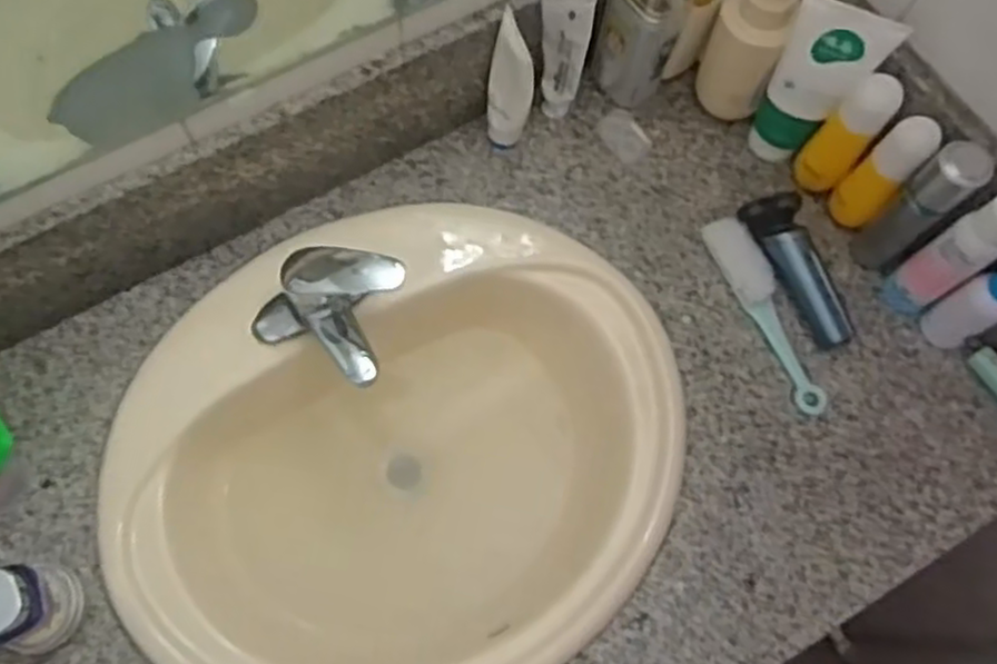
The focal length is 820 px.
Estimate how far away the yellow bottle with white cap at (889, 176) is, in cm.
76.2
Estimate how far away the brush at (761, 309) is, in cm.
78.0
